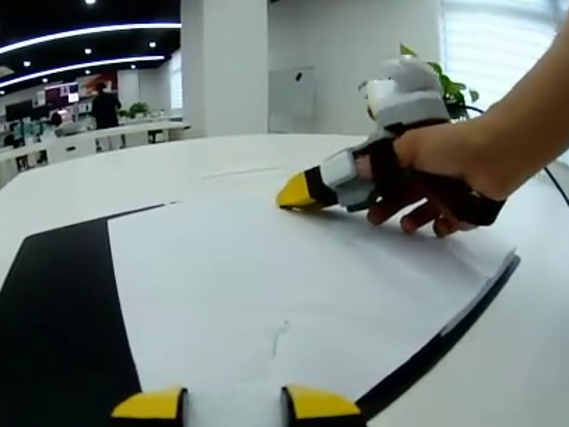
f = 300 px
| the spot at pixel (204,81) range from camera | 252.4cm |
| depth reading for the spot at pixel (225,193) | 36.3cm |
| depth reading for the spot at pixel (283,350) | 13.5cm |
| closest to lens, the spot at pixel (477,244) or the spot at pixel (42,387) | the spot at pixel (42,387) |
